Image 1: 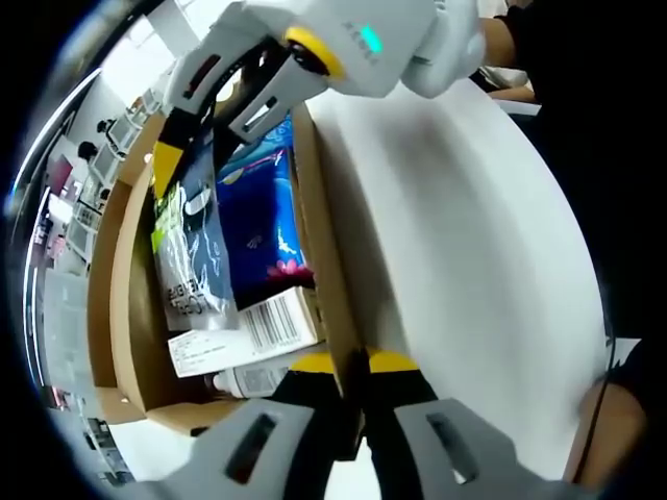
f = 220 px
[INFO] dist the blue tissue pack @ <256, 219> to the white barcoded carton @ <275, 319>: 66 millimeters
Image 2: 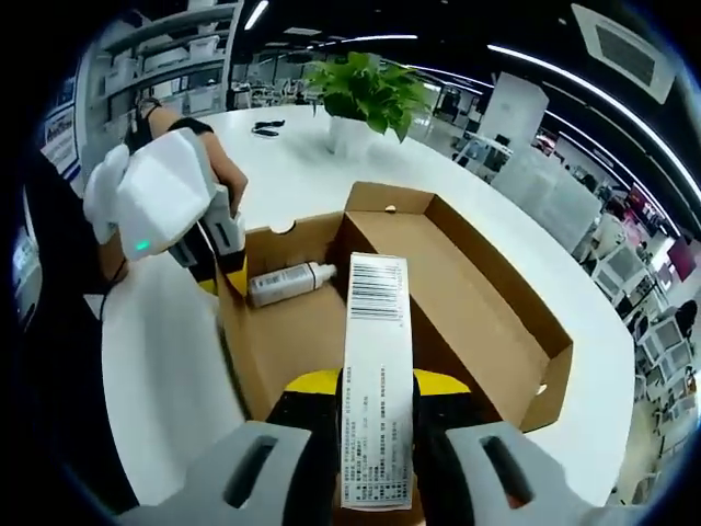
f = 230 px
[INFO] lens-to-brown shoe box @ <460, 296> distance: 231 millimeters
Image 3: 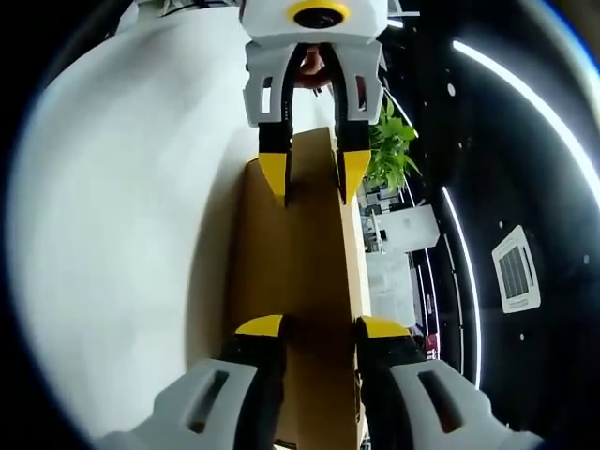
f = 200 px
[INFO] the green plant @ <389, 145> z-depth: 625 millimeters
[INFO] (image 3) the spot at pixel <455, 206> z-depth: 3587 millimeters
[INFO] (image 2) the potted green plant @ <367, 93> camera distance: 485 millimeters
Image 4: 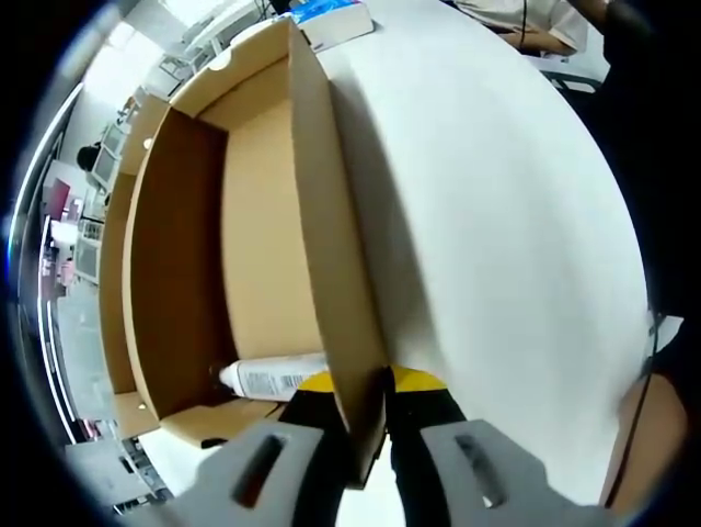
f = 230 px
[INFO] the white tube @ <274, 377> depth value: 124 millimeters
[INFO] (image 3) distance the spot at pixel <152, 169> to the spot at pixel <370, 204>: 5569 millimeters
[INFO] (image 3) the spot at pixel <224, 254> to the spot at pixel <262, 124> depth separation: 44 millimeters
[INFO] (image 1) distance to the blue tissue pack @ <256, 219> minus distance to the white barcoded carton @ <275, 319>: 29 millimeters
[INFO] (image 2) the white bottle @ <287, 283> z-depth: 255 millimeters
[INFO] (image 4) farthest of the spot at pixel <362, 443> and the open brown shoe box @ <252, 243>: The open brown shoe box @ <252, 243>
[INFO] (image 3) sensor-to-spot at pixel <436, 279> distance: 5049 millimeters
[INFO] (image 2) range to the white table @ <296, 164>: 546 millimeters
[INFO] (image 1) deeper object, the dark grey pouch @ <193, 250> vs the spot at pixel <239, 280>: The spot at pixel <239, 280>
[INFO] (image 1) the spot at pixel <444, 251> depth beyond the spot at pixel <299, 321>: 67 millimeters
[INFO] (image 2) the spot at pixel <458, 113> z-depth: 4357 millimeters
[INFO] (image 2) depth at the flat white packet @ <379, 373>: 84 millimeters
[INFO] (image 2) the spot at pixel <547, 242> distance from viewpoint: 595 millimeters
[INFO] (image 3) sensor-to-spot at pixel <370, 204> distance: 5369 millimeters
